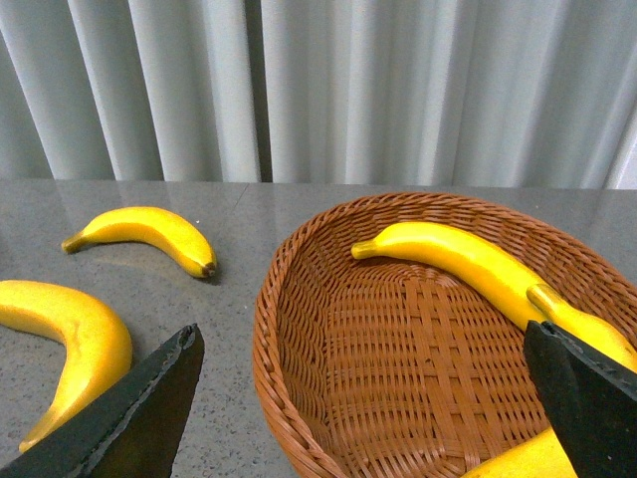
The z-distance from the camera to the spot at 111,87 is 571 millimetres.
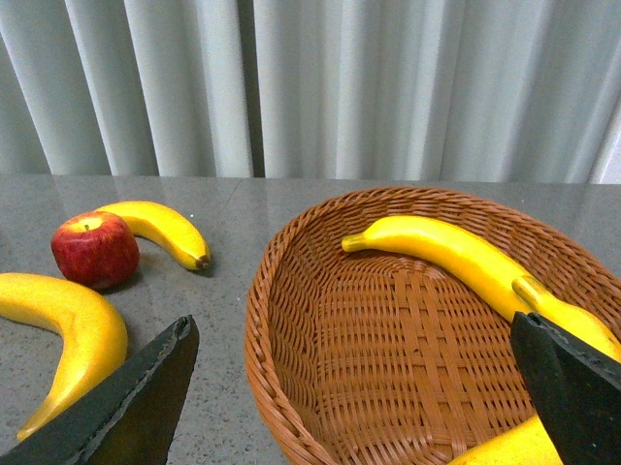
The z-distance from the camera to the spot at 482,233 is 382 millimetres.
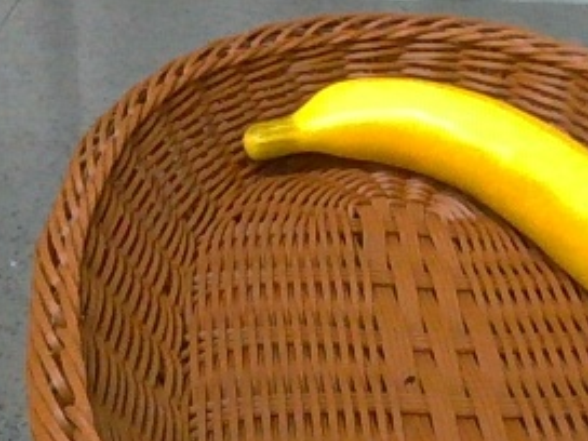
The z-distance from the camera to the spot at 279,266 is 346 millimetres.
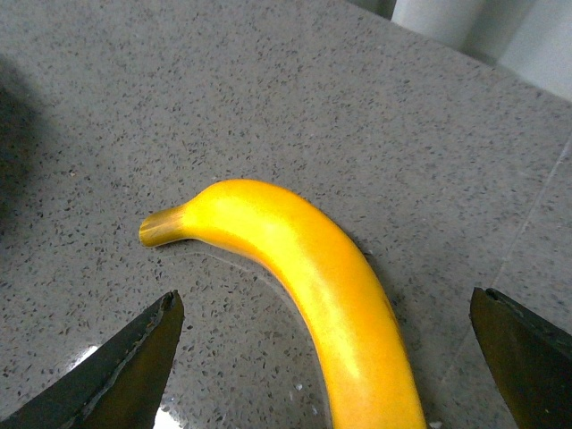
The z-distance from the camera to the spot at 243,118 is 227 millimetres.
